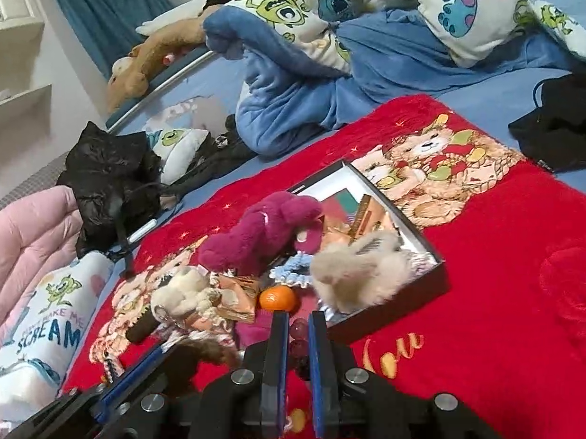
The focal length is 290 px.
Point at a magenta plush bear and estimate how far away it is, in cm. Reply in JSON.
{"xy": [266, 228], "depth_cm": 34.8}
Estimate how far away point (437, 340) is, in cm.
20.3
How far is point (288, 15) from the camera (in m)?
0.636
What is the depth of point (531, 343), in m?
0.152
